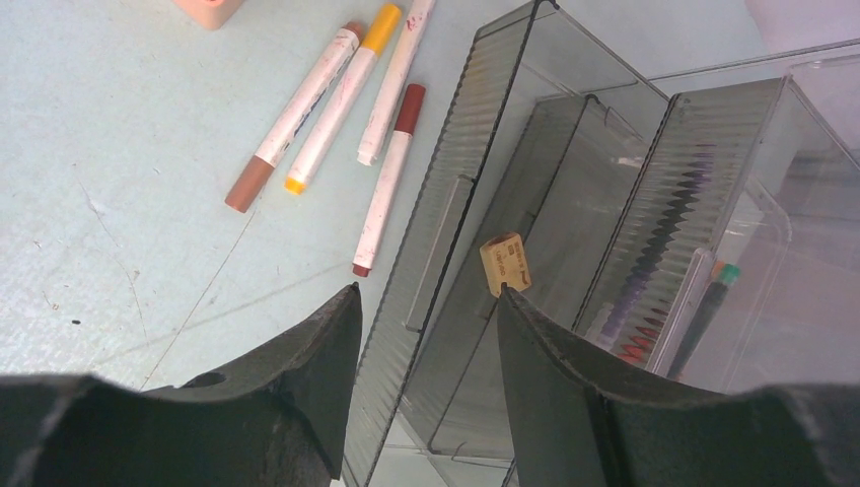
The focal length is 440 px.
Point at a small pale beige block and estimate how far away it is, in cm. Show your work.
Position in the image: (503, 254)
Edges: (485, 269), (525, 259)
Span in the image = sqrt((525 - 485)^2 + (269 - 259)^2) = 41 px
Real span ≈ 2.4 cm
Depth = focal length * real span / span in the image = 440 * 2.4 / 41 = 25.8 cm
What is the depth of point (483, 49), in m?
0.215
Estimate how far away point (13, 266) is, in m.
0.201
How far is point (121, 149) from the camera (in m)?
0.211
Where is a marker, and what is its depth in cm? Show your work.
Position in the image: (413, 98)
Edges: (359, 276), (417, 85)
Span in the image = sqrt((417 - 359)^2 + (276 - 85)^2) = 200 px
Real span ≈ 12.3 cm
Depth = focal length * real span / span in the image = 440 * 12.3 / 200 = 27.1 cm
